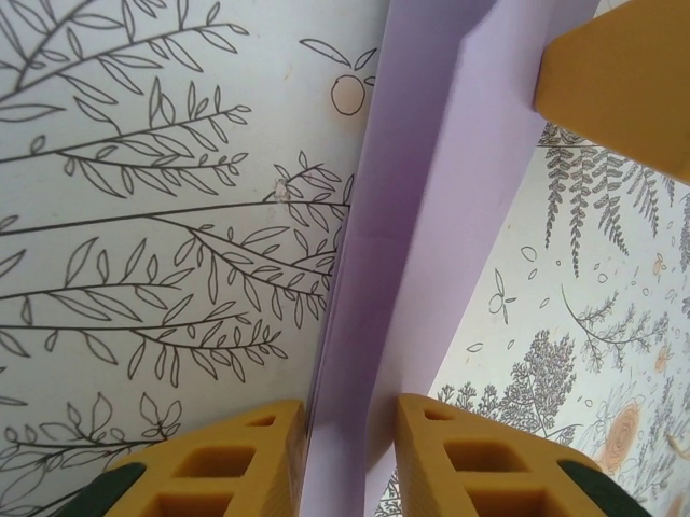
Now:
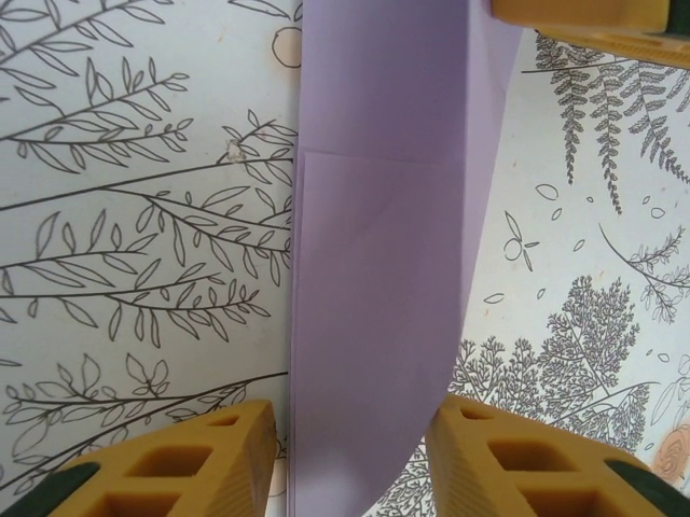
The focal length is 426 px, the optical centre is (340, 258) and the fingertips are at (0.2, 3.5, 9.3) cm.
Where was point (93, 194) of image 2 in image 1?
[136, 221]
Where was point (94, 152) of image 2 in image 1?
[145, 177]
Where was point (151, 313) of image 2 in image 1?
[174, 351]
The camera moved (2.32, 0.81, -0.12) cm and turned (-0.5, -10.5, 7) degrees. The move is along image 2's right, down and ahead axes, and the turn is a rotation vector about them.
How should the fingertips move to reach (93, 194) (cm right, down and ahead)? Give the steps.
In image 1: (136, 221)
Lens distortion: small
Without the rotation = (136, 221) rotated by (0.5, 10.5, -7) degrees = (222, 239)
Disparity in x = 222 - 93 = 129 px
Pixels from centre = 222 - 340 = -118 px
Depth = (focal length * move right - pixels from centre * move ahead) / disparity = (426 * 2.32 - (-118) * (-0.12)) / 129 = (988.32 - 14.16) / 129 = 974.16 / 129 = 7.6 cm
Right of the camera = (x - centre x) * depth / focal length = (93 - 340) * 7.6 / 426 = -4.4 cm
Down from the camera = (y - centre y) * depth / focal length = (194 - 258) * 7.6 / 426 = -1.1 cm
Offset = (right, down, depth) - fingertips = (-4.4, -1.1, 7.6) - (0.2, 3.5, 9.3) = (-4.6, -4.6, -1.7) cm
Is that point where the fingertips would close? no
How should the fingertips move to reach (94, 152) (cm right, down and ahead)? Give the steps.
In image 1: (145, 177)
Lens distortion: small
Without the rotation = (145, 177) rotated by (0.5, 10.5, -7) degrees = (225, 197)
Disparity in x = 225 - 94 = 131 px
Pixels from centre = 225 - 340 = -115 px
Depth = (focal length * move right - pixels from centre * move ahead) / disparity = (426 * 2.32 - (-115) * (-0.12)) / 131 = (988.32 - 13.8) / 131 = 974.52 / 131 = 7.4 cm
Right of the camera = (x - centre x) * depth / focal length = (94 - 340) * 7.4 / 426 = -4.3 cm
Down from the camera = (y - centre y) * depth / focal length = (152 - 258) * 7.4 / 426 = -1.8 cm
Offset = (right, down, depth) - fingertips = (-4.3, -1.8, 7.4) - (0.2, 3.5, 9.3) = (-4.5, -5.3, -1.9) cm
Is that point where the fingertips would close? no
